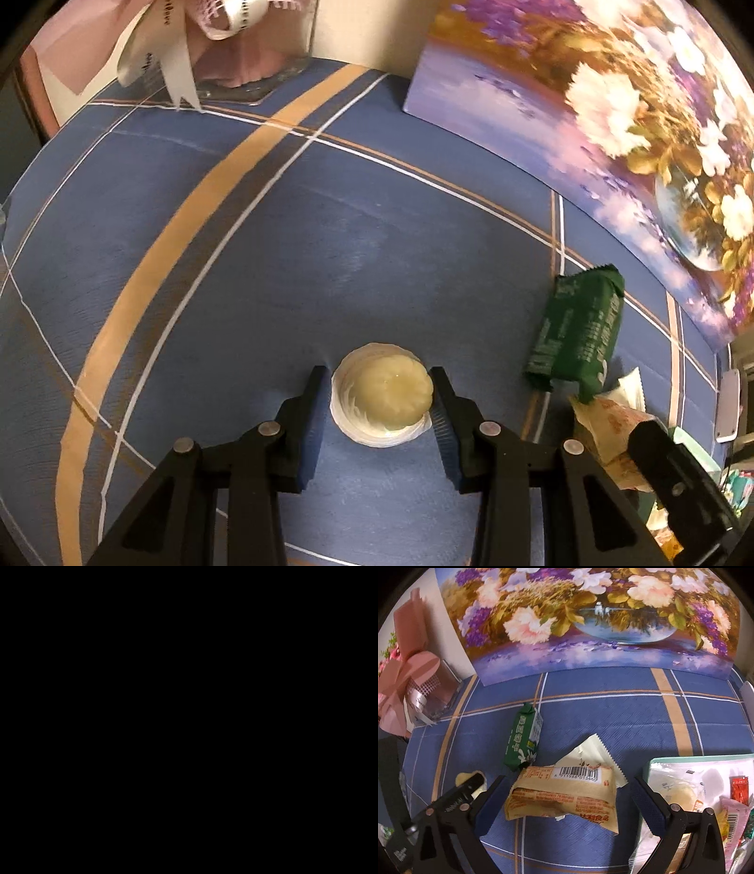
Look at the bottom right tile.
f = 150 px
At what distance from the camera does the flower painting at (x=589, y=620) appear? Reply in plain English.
Relative to the camera, the flower painting at (x=589, y=620) sits at a depth of 0.163 m.

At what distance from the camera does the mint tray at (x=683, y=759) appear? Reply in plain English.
Relative to the camera, the mint tray at (x=683, y=759) sits at a depth of 0.110 m.

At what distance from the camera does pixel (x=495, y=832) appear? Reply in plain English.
Relative to the camera, pixel (x=495, y=832) sits at a depth of 0.140 m.

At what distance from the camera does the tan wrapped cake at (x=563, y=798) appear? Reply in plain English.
Relative to the camera, the tan wrapped cake at (x=563, y=798) sits at a depth of 0.093 m.

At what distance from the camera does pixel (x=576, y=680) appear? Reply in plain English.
Relative to the camera, pixel (x=576, y=680) sits at a depth of 0.224 m.

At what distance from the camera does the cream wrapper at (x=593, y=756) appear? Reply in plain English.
Relative to the camera, the cream wrapper at (x=593, y=756) sits at a depth of 0.150 m.

